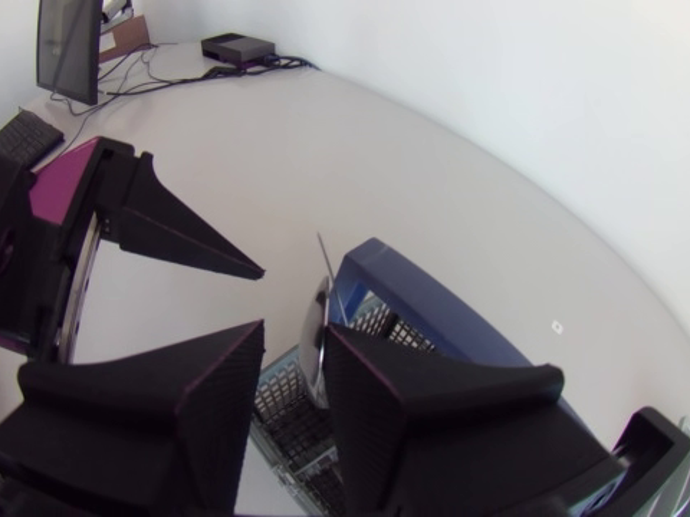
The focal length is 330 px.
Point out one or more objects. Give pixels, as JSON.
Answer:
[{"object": "thin grey metal utensil", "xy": [312, 309]}]

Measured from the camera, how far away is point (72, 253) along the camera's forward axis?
9.8 cm

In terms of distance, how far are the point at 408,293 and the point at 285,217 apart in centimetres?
32.6

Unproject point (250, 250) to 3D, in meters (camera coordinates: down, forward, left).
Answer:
(-0.009, 0.376, 0.111)

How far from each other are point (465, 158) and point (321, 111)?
0.295 m

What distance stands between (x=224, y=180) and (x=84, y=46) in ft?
1.623

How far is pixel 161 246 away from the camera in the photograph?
0.441 ft

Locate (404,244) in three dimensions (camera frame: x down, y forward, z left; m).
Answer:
(-0.017, 0.411, -0.076)

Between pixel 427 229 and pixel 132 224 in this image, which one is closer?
pixel 132 224

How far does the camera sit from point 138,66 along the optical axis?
780mm

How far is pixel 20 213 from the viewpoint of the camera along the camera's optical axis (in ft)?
0.201

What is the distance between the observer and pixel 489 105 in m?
0.532

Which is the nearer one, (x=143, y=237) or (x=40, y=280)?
(x=40, y=280)

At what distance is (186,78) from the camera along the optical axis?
0.697 m

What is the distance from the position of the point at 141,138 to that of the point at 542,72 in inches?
29.47

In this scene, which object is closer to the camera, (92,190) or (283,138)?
(92,190)

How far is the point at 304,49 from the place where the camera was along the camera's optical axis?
0.748 metres

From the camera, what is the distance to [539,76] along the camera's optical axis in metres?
0.427
